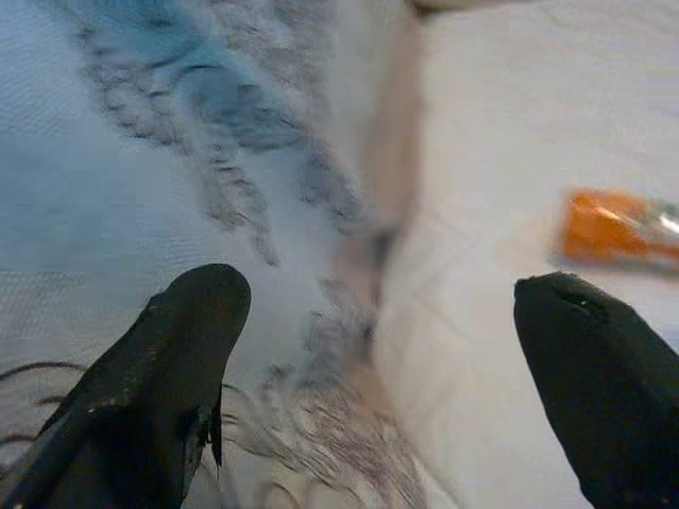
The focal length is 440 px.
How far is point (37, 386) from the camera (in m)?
0.111
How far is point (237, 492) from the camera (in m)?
0.161
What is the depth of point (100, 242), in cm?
13.4
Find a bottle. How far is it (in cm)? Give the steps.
Pixel: (615, 224)
Opposite edges: (616, 268), (626, 193)
Size in pixels = sqrt((626 - 616)**2 + (268 - 193)**2) = 76 px
True size ~ 6.1 cm
Distance = focal length * true size / size in pixels = 440 * 6.1 / 76 = 35.3 cm
